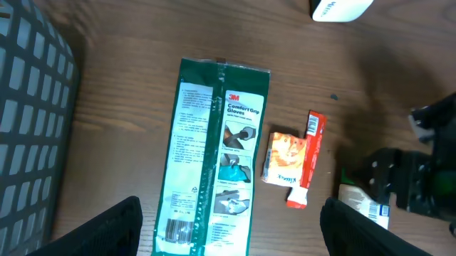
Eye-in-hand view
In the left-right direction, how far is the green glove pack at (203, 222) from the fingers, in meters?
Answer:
0.036 m to the left.
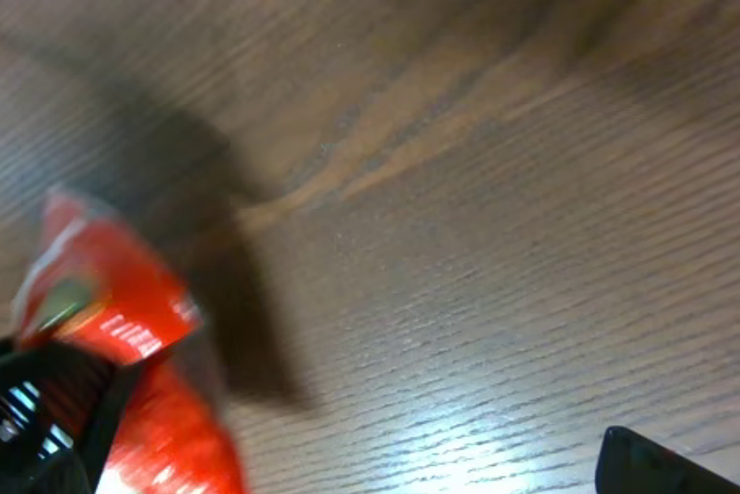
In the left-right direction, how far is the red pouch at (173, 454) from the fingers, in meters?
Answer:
0.068 m to the left.
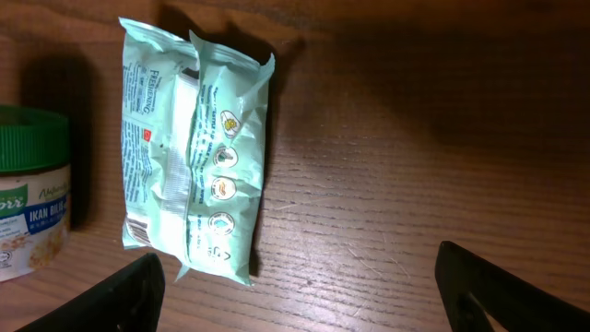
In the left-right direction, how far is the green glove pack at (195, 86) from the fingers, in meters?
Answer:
0.043 m to the left.
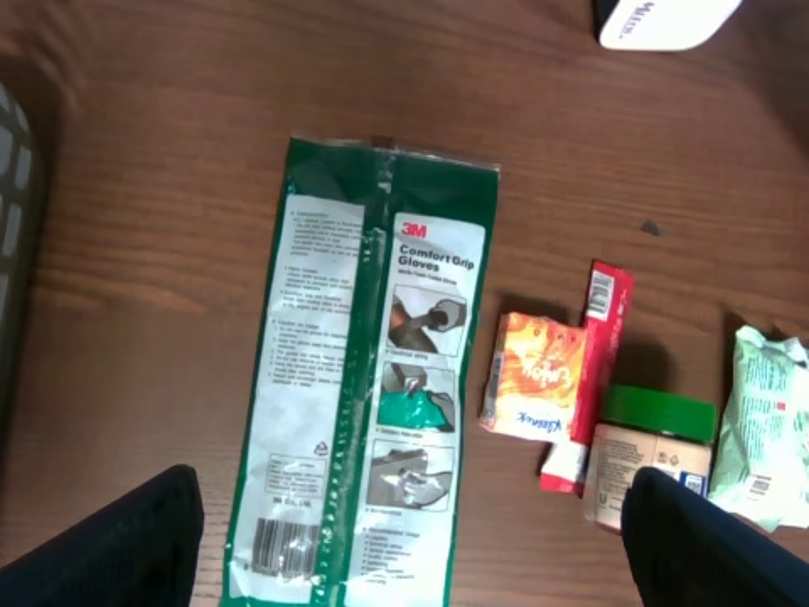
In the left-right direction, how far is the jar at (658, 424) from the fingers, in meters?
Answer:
0.142 m to the right.
